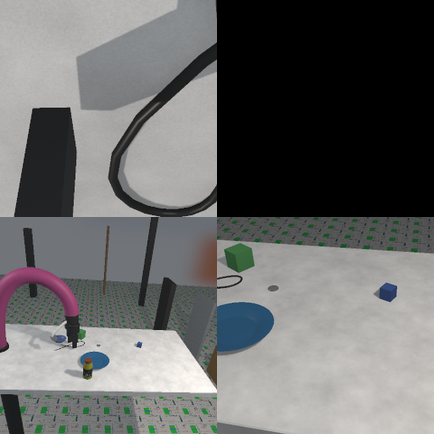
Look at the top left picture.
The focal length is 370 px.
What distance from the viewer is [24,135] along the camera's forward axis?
139 mm

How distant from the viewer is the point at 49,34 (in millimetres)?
102

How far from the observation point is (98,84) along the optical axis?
0.117 metres

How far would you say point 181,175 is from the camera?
0.157 metres

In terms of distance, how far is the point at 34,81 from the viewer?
0.384 feet
